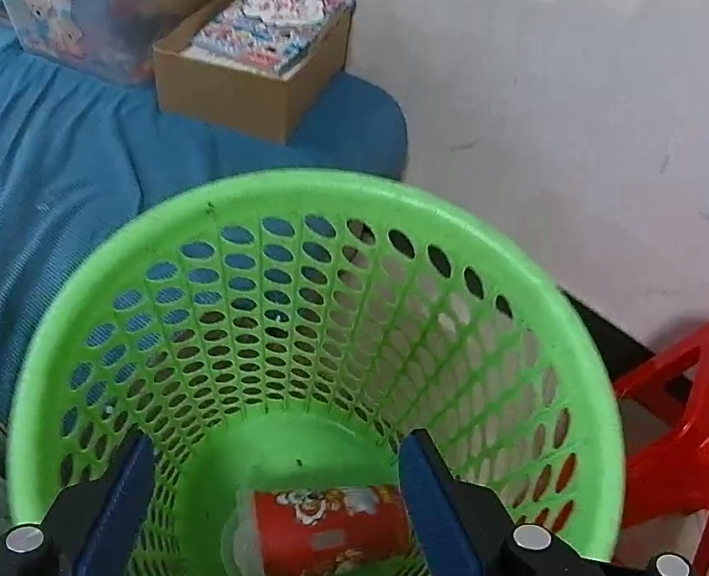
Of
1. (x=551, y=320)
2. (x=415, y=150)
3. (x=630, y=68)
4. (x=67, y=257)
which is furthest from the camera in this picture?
(x=415, y=150)

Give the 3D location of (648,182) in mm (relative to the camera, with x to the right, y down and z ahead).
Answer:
(456, -162, 687)

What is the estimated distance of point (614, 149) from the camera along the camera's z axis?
27.08 inches

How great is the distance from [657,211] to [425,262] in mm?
619

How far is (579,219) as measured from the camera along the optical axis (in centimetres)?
80.1

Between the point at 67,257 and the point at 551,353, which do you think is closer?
the point at 551,353

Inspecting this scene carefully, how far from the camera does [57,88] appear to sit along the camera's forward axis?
701 mm

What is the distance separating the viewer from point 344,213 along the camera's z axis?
27.9 cm

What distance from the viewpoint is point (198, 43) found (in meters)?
0.686

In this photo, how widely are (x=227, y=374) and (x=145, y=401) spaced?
0.280ft

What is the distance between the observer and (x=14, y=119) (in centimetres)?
64.8

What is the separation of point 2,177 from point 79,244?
0.635 ft

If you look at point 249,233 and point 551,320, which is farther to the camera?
point 249,233

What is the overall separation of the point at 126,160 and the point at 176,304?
1.435 ft

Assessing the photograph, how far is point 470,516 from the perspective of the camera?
0.085m

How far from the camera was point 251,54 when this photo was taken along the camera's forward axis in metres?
0.677

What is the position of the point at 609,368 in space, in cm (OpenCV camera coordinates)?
(53.4, 15.7, 96.8)

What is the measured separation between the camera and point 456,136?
2.719 ft

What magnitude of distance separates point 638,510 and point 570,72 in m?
0.594

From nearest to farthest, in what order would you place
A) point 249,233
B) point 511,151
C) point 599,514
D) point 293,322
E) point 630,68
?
point 599,514, point 249,233, point 293,322, point 630,68, point 511,151

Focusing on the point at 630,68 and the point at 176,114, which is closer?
the point at 630,68

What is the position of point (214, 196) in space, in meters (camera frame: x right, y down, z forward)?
(-0.070, -0.047, 0.251)

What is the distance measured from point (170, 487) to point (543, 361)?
280 mm
